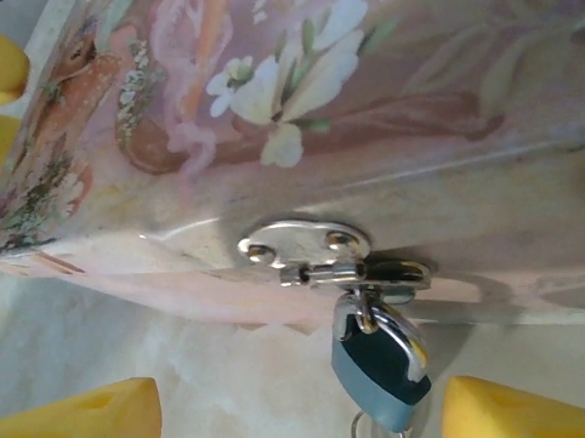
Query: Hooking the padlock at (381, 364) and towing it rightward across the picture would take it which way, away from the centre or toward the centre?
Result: Away from the centre
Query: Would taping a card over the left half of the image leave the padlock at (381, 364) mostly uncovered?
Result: Yes
